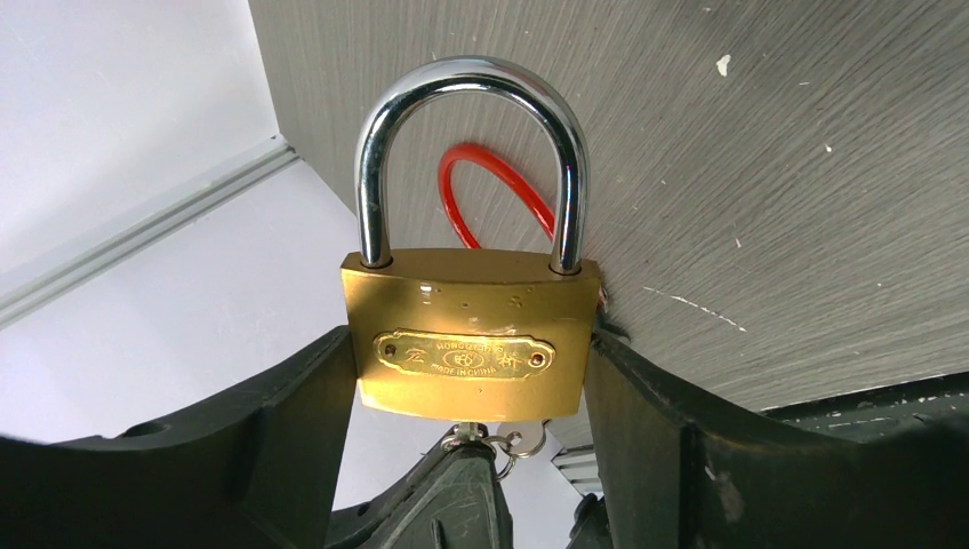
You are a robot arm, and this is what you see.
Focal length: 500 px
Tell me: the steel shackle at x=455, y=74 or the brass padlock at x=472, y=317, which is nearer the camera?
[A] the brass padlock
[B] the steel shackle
B
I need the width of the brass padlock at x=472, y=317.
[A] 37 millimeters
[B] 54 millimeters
B
